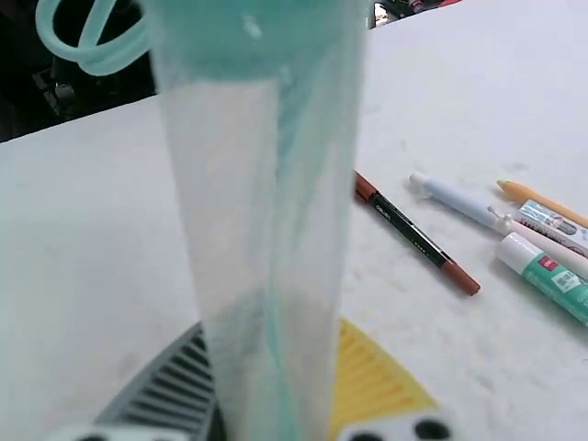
Which of the surface at (461, 308) or the surface at (42, 151) is the shorter distance from the camera? The surface at (461, 308), I think.
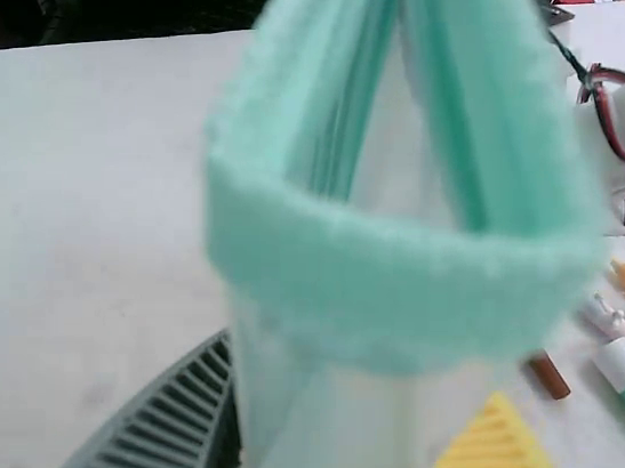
Which of the surface at (150, 88) or the surface at (617, 427) is the shorter distance from the camera? The surface at (617, 427), I think.
